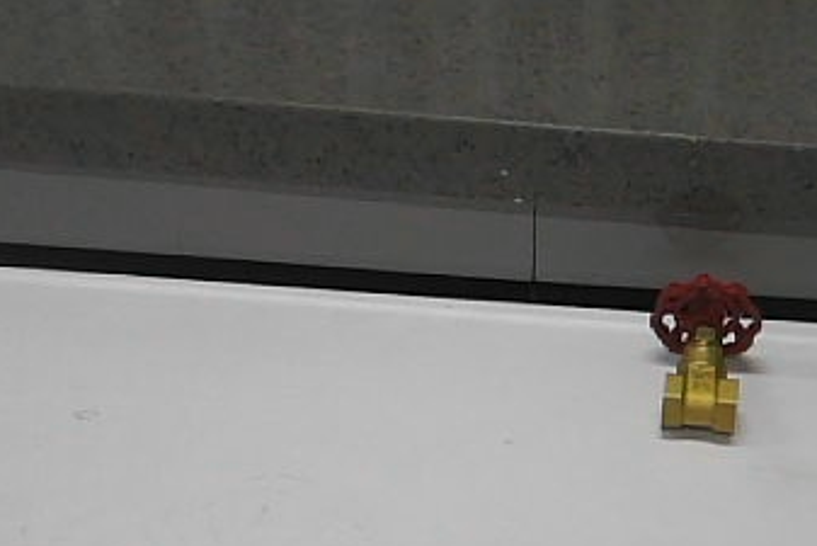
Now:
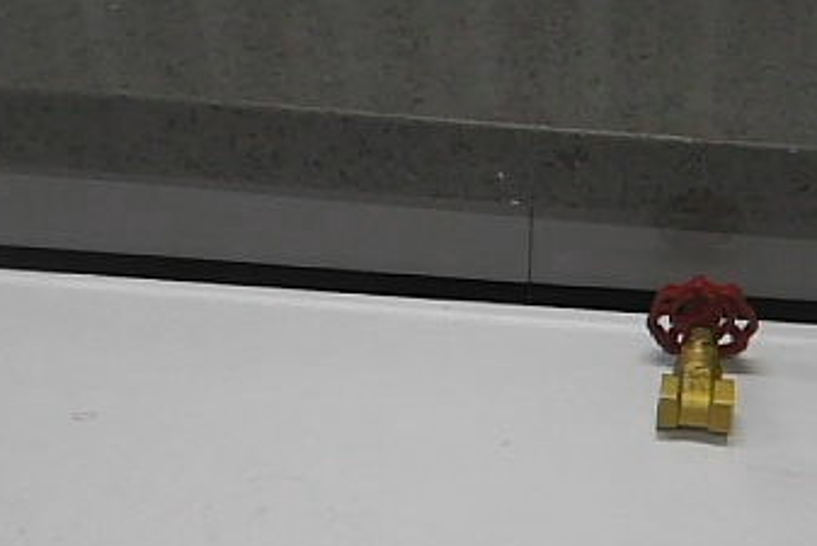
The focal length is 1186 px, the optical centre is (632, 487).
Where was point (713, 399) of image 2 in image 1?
[718, 398]
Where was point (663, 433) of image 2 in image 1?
[666, 432]
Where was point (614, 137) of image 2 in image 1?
[618, 134]
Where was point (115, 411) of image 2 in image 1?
[116, 409]
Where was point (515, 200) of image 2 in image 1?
[518, 198]
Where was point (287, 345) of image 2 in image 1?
[289, 344]
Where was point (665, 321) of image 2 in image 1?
[669, 320]
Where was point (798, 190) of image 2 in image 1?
[803, 188]
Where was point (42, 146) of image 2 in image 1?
[43, 144]
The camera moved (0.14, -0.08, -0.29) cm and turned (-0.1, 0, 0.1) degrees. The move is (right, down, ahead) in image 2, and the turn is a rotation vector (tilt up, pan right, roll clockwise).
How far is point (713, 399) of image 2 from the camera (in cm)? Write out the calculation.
In image 1: (718, 398)
Lens distortion: small
With the camera's turn undone = (718, 398) rotated by (0.1, 0, -0.1) degrees = (718, 396)
Parallax in x = 718 − 713 = 5 px, too small to triangulate
Depth ≈ 52.9 cm
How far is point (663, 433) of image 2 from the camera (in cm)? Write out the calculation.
In image 1: (666, 432)
Lens distortion: small
With the camera's turn undone = (666, 432) rotated by (0.1, 0, -0.1) degrees = (666, 430)
Parallax in x = 666 − 663 = 3 px, too small to triangulate
Depth ≈ 54.2 cm
